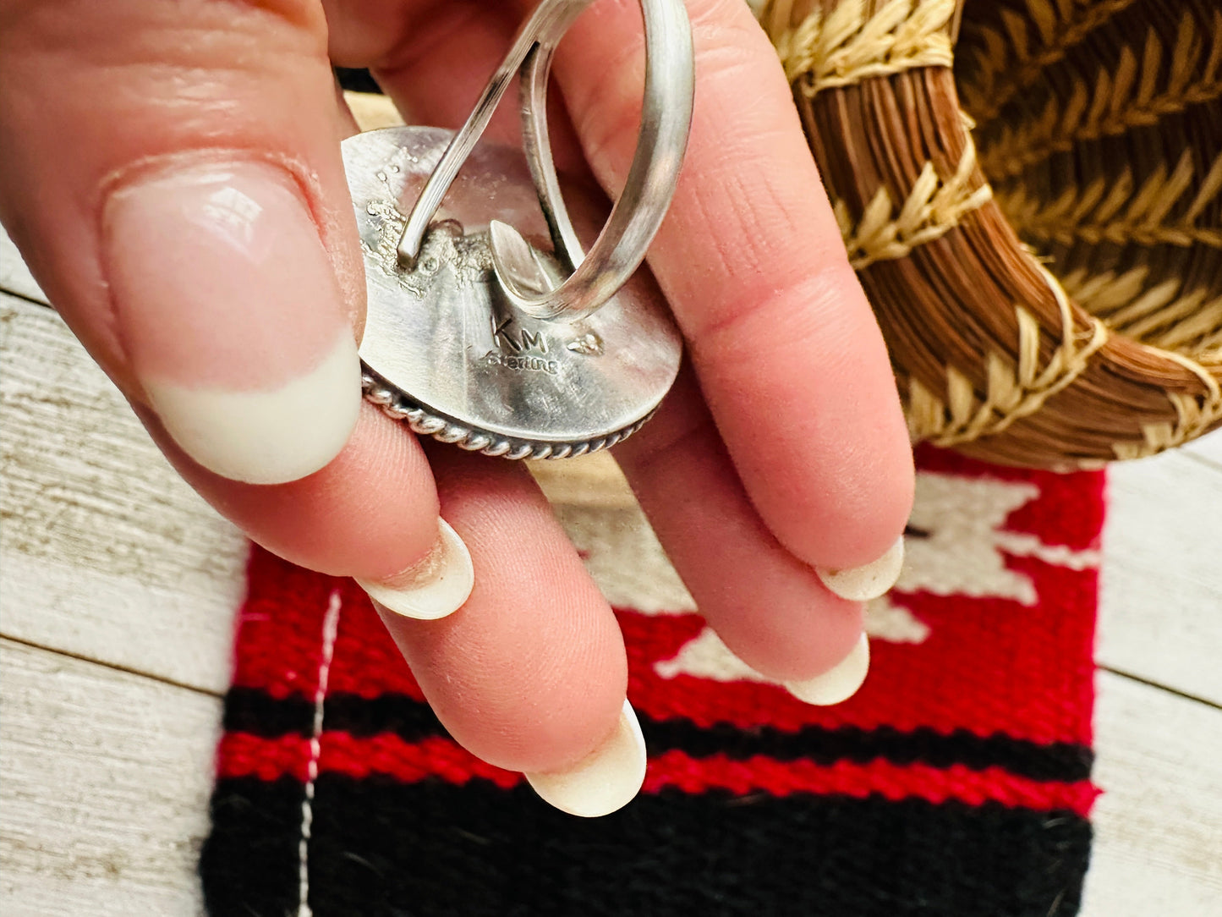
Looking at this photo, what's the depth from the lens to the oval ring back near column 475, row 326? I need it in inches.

around 3.8 in

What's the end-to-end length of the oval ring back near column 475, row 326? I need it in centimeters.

around 2.8 cm

